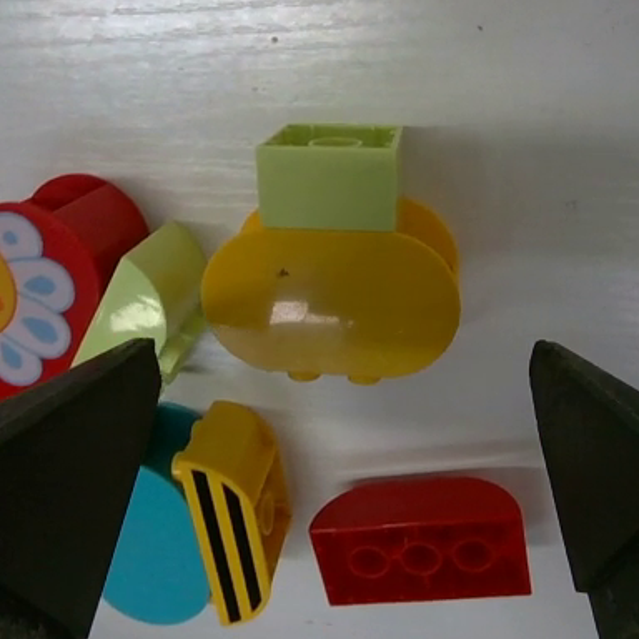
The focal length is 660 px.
Would shoving the red rounded brick @ (420, 538) rightward bring it closer to the middle of the picture?
=> no
If the camera pans right, does the red rounded brick @ (420, 538) leave the frame later or earlier than whatever is at the centre right now?
=> later
